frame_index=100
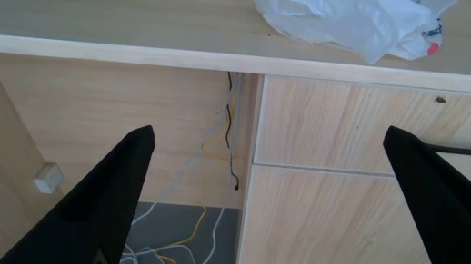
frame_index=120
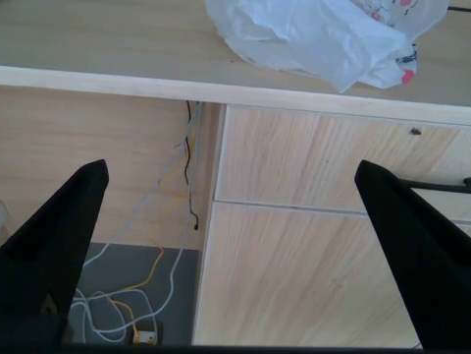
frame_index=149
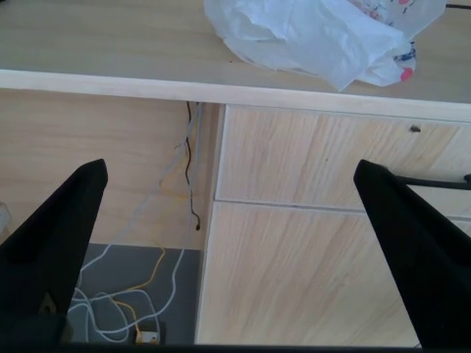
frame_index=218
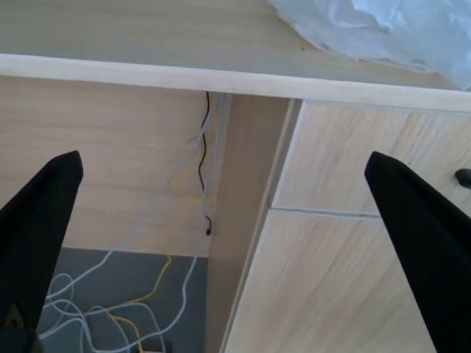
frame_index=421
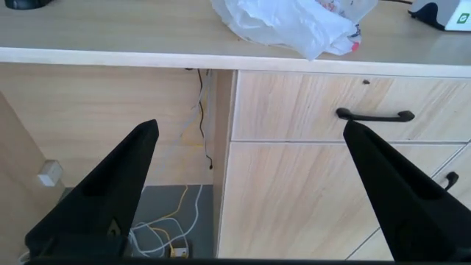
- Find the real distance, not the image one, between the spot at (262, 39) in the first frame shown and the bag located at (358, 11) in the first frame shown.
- 10.6 cm.
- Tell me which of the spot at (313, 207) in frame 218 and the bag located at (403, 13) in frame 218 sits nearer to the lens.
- The bag located at (403, 13) in frame 218.
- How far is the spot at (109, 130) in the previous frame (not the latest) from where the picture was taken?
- 90.1 cm.
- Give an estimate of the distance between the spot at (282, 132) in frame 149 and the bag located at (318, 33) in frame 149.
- 10.1 cm.
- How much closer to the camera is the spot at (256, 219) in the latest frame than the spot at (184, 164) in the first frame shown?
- 51.3 cm.
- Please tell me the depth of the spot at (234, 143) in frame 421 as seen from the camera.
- 40.6 cm.
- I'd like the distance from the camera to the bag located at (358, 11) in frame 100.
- 23.2 cm.
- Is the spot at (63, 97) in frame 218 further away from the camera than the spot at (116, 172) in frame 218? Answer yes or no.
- No.
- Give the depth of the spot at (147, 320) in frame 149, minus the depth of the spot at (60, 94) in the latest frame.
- 20.4 cm.
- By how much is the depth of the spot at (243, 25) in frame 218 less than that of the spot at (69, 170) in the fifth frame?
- 77.9 cm.
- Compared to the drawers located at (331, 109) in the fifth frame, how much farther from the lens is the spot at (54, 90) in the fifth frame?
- 47.4 cm.
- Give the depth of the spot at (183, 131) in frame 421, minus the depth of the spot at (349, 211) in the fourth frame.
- 62.7 cm.
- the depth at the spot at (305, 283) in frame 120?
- 51.0 cm.
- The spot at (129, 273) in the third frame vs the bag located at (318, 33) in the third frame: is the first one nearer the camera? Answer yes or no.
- No.
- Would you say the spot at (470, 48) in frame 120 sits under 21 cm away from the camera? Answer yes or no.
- No.
